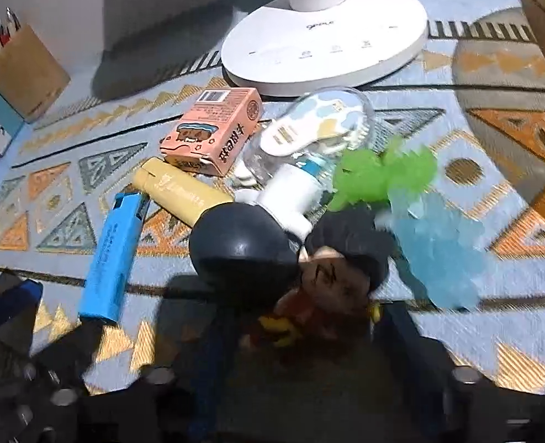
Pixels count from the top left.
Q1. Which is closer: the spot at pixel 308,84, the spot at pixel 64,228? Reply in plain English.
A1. That would be the spot at pixel 308,84.

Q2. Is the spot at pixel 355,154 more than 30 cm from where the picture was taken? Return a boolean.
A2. False

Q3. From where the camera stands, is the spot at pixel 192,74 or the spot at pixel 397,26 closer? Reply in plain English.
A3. That would be the spot at pixel 397,26.

